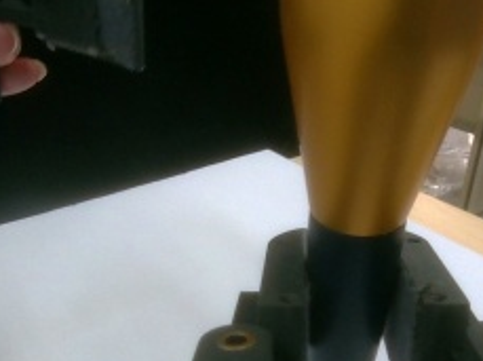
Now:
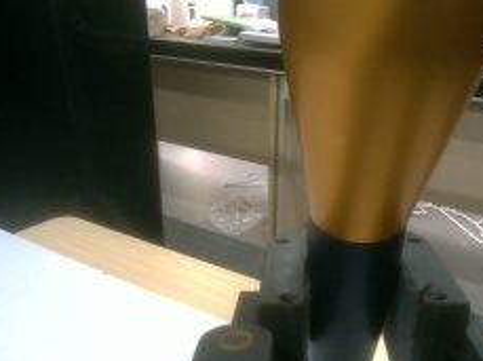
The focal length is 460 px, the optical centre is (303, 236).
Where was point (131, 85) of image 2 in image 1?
hidden
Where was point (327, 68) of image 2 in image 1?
moved
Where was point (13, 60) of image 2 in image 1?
[263, 7]
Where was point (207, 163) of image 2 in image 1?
hidden
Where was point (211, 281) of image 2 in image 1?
out of view
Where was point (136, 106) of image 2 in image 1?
hidden
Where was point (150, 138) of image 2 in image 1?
hidden
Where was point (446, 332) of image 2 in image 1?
on the gripper
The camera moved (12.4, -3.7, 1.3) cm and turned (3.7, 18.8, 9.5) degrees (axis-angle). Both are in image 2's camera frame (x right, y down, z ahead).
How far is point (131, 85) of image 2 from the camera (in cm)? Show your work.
Match in image 1: hidden, so can't triangulate
Depth ≈ 125.4 cm
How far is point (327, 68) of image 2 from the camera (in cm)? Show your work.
Match in image 1: it moved, so can't triangulate
Depth ≈ 5.6 cm
